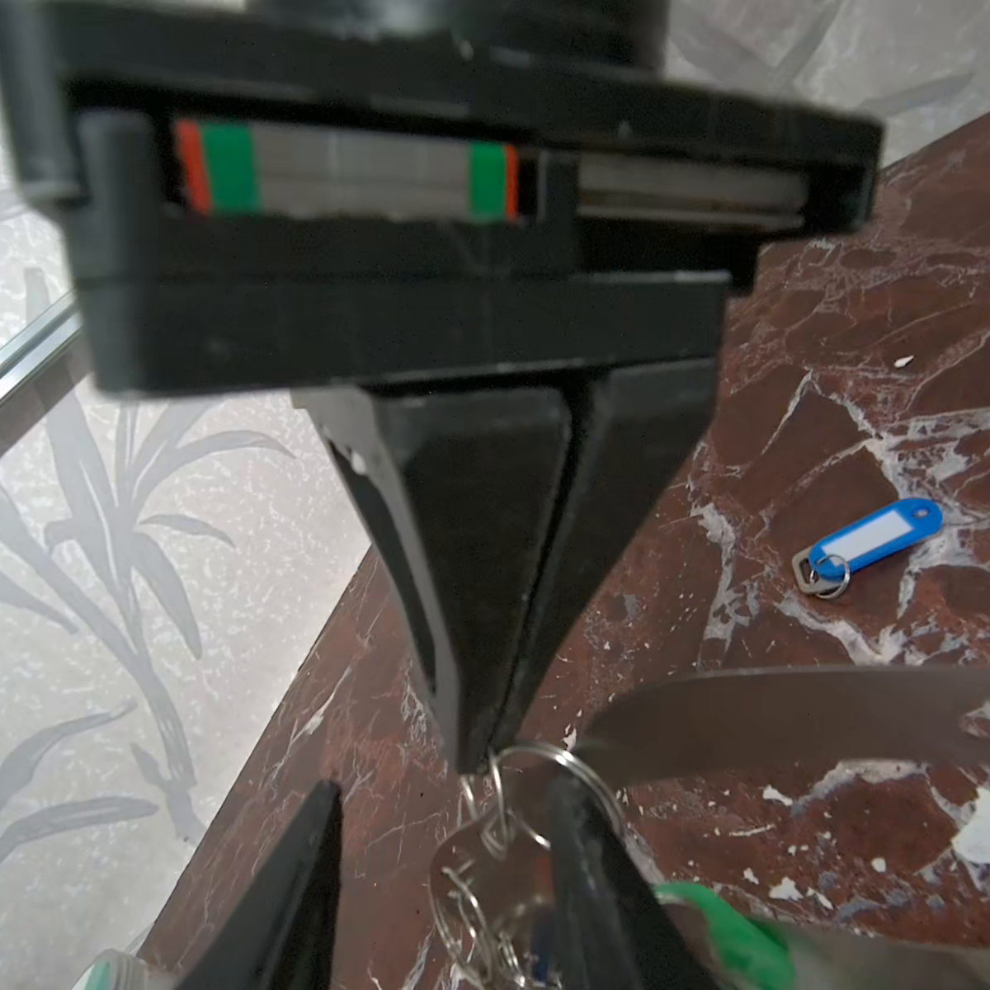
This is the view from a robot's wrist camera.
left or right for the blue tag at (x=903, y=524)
right
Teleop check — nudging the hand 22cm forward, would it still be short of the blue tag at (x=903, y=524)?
nope
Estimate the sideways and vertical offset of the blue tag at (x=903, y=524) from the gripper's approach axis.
18.7cm right / 2.4cm down
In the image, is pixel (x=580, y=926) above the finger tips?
nope
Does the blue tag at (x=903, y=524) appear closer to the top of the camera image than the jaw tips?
yep
